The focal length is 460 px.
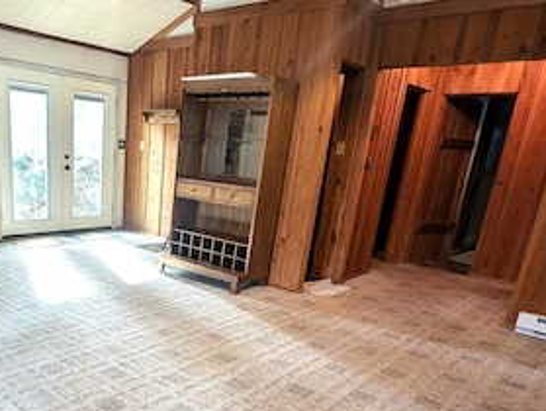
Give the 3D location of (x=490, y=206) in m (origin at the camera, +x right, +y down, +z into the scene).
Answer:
(2.20, 0.13, 6.04)

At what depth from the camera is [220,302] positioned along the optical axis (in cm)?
386

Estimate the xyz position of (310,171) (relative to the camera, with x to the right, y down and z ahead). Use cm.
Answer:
(24, -24, 442)

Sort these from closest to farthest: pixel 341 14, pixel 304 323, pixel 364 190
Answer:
1. pixel 304 323
2. pixel 341 14
3. pixel 364 190

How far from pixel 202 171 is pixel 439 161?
2.87 metres

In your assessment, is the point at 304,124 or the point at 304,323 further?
the point at 304,124

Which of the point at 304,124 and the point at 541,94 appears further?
the point at 541,94

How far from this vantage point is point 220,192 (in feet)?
14.3

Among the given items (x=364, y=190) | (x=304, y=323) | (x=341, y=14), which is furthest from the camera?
(x=364, y=190)

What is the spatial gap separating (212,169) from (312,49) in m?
1.33

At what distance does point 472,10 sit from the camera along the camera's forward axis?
4465 mm

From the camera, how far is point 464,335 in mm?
3904

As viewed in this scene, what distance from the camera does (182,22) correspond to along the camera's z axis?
5941 mm

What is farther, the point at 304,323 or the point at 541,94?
the point at 541,94

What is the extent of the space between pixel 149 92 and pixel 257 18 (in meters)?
2.12

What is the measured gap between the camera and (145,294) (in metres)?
3.78

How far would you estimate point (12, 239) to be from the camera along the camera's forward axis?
5.06 m

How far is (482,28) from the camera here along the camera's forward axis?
444cm

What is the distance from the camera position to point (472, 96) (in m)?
6.31

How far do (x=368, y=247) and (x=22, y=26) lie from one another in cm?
449

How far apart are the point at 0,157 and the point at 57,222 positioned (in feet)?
3.61

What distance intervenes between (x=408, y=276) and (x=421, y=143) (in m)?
1.49

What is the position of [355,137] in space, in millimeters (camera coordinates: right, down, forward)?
(635, -542, 4825)
